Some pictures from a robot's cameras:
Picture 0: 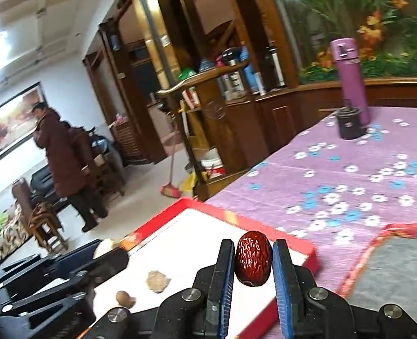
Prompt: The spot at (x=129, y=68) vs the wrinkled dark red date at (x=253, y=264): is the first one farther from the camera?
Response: yes

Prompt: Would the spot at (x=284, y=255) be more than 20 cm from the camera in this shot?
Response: no

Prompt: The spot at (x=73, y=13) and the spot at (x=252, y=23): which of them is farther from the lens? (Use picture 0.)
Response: the spot at (x=73, y=13)

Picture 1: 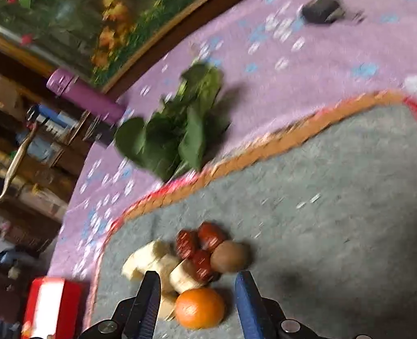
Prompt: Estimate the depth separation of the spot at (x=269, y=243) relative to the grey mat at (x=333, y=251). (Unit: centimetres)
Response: 3.4 cm

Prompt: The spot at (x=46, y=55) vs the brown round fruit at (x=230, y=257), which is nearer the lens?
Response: the brown round fruit at (x=230, y=257)

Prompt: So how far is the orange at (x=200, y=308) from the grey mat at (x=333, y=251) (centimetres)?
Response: 9.1 cm

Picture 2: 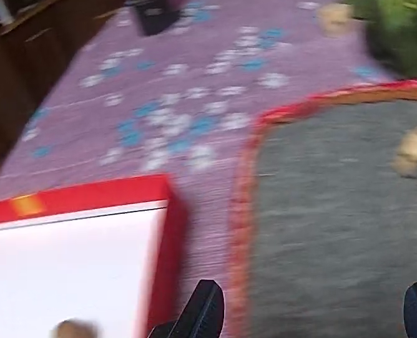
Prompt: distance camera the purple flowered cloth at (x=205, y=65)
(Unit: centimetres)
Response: 42.1 cm

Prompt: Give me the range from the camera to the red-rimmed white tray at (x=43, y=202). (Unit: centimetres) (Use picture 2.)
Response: 28.1 cm

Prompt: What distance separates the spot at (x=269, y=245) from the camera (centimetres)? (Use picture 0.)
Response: 11.2 cm

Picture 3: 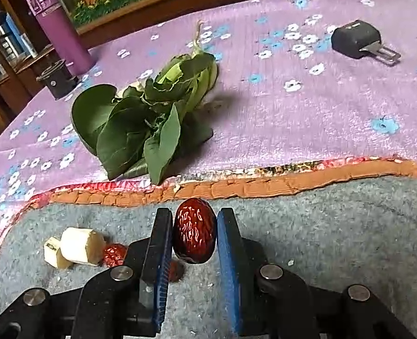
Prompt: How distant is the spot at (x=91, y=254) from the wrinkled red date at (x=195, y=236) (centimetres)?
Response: 11.2 cm

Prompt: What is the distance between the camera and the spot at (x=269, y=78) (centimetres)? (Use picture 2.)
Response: 36.3 cm

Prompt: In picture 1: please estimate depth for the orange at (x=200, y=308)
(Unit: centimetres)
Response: 14.1 cm

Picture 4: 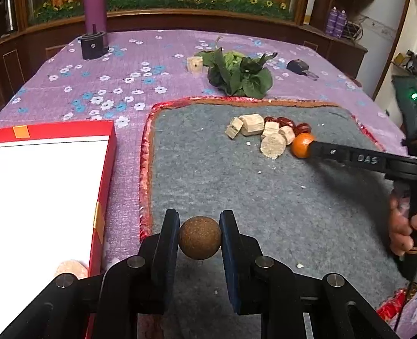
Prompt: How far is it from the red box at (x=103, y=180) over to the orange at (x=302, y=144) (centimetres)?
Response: 23.7 cm

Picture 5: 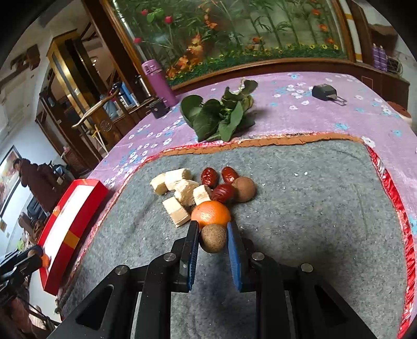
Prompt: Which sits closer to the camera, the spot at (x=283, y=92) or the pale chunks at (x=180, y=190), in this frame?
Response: the pale chunks at (x=180, y=190)

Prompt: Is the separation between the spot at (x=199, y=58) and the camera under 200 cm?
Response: yes

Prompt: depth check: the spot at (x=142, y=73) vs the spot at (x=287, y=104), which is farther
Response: the spot at (x=142, y=73)

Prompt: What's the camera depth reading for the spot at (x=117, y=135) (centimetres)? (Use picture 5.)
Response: 103.1 cm

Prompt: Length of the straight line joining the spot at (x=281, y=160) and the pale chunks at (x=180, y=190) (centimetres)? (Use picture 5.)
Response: 12.1 cm

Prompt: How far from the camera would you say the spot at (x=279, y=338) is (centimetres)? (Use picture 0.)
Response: 17.3 cm

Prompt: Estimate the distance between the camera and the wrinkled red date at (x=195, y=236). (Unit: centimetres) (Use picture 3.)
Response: 11.2 cm

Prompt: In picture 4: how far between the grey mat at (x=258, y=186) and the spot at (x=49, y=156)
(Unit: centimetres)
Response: 24.9 cm

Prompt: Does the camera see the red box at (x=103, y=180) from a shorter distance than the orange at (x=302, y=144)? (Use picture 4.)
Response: yes

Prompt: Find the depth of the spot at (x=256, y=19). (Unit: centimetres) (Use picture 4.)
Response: 125.5 cm

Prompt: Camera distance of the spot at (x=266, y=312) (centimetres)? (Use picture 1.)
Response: 8.1 cm

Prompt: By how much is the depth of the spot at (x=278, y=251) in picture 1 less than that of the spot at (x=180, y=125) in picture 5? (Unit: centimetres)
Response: 23.1 cm

